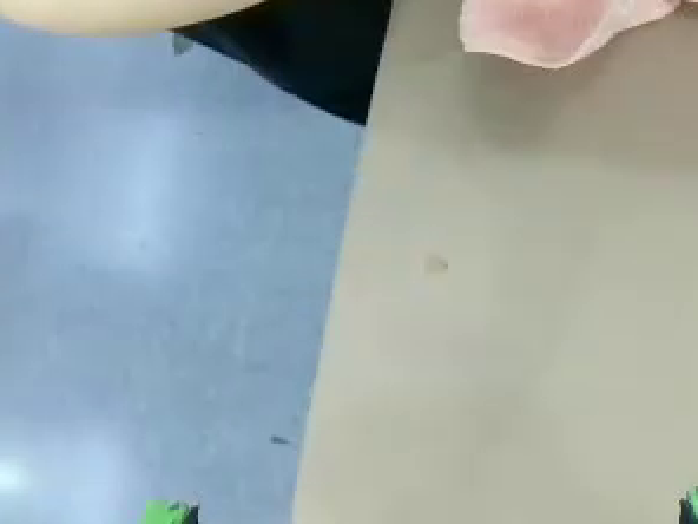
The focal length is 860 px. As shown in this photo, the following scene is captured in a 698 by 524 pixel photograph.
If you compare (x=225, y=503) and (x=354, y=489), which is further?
(x=225, y=503)

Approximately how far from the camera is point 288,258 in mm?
1936

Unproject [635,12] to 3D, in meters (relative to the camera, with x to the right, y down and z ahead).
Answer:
(0.224, -0.199, 0.636)

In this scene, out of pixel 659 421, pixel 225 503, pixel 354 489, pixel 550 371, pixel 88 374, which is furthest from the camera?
pixel 88 374

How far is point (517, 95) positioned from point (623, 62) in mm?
95

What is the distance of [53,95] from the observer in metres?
2.580

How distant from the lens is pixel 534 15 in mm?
623

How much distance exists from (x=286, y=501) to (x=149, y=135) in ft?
3.433

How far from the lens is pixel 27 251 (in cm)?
252.1

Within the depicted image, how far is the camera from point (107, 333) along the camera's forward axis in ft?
7.362

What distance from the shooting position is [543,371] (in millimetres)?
658

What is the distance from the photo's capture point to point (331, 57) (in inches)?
32.90

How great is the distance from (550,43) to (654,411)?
28.7cm

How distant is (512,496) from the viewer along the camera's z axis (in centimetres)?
65.5

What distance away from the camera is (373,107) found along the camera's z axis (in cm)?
78.8

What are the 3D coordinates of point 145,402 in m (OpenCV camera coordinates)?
(-0.522, 0.352, 2.127)

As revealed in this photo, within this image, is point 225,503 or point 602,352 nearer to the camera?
point 602,352

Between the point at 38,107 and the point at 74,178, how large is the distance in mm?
367

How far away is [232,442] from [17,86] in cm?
152.7

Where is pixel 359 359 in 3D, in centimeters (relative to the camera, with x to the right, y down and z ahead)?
(0.9, 8.6, 75.1)

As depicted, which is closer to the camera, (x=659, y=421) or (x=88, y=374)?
(x=659, y=421)

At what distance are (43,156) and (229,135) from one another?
31.21 inches

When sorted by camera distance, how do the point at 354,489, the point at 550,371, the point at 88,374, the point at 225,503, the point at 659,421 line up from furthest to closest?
the point at 88,374, the point at 225,503, the point at 354,489, the point at 550,371, the point at 659,421
